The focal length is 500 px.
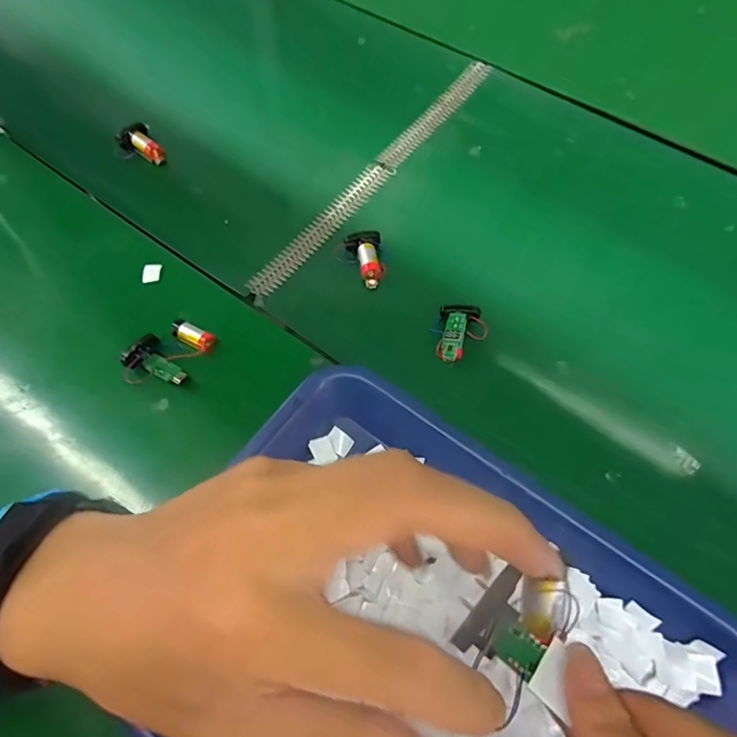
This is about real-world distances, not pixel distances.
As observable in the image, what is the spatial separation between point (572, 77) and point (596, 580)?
0.522 meters

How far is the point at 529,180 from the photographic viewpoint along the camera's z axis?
50.2cm

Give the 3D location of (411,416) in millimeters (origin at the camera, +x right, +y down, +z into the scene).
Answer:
(32, 35, 365)

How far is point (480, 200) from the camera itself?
497 mm

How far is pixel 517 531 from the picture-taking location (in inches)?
5.42

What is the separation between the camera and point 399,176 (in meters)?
0.501

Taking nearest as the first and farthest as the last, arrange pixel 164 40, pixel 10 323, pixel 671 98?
pixel 10 323 → pixel 671 98 → pixel 164 40

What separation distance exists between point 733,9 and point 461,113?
1.143ft

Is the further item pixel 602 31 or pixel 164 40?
pixel 164 40

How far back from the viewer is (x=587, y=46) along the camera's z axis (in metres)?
0.572

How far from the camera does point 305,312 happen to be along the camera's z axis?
0.438 metres

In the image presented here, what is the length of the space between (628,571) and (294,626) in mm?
267

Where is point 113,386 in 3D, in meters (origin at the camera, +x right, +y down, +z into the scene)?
(-0.209, 0.014, 0.407)

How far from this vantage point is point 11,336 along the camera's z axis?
42.3 cm

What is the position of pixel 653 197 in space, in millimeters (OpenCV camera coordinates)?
(278, -166, 484)

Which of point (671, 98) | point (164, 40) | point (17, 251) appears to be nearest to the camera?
point (17, 251)

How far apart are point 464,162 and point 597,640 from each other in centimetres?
43.2

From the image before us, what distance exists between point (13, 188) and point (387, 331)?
1.331ft

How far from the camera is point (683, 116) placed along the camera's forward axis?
1.703ft

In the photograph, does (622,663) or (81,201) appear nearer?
(622,663)

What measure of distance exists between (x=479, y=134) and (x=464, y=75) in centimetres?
9.0

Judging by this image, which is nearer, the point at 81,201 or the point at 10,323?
the point at 10,323

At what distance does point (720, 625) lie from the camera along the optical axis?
0.294 metres
